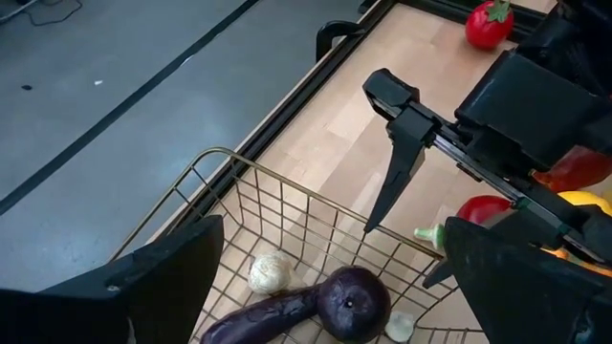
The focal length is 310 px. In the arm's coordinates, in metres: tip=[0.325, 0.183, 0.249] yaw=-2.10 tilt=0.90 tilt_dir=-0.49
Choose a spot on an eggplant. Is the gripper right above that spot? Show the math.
Eggplant: at (258, 323)
Spot straight below the gripper: (332, 310)
Gap right in the picture ≈ -0.071 m
Gap up in the picture ≈ -0.008 m
Picture right, in the arm's axes = (cos(yaw), sin(yaw)) = (cos(-2.10), sin(-2.10)) = (-0.505, -0.863)
Picture up, in the arm's axes = (-sin(yaw), cos(yaw)) = (0.863, -0.505)
Move = gap right × picture right + gap up × picture up = -0.071 × (-0.505, -0.863) + (-0.008) × (0.863, -0.505) = (0.029, 0.065) m
New position = tip + move = (0.325, 0.183) + (0.029, 0.065) = (0.354, 0.248) m
Distance to move = √(0.029² + 0.065²) = 0.071 m
Lined up (within 0.02 m)? 0.071 ≥ 0.02, so no
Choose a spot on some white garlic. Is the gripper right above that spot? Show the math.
White garlic: at (271, 272)
Spot straight below the gripper: (332, 310)
Gap right in the picture ≈ -0.060 m
Gap up in the picture ≈ 0.040 m
Picture right, in the arm's axes = (cos(yaw), sin(yaw)) = (cos(-2.10), sin(-2.10)) = (-0.505, -0.863)
Picture up, in the arm's axes = (-sin(yaw), cos(yaw)) = (0.863, -0.505)
Move = gap right × picture right + gap up × picture up = -0.060 × (-0.505, -0.863) + 0.040 × (0.863, -0.505) = (0.065, 0.032) m
New position = tip + move = (0.325, 0.183) + (0.065, 0.032) = (0.390, 0.215) m
Distance to move = √(0.065² + 0.032²) = 0.072 m
Lined up (within 0.02 m)? 0.072 ≥ 0.02, so no
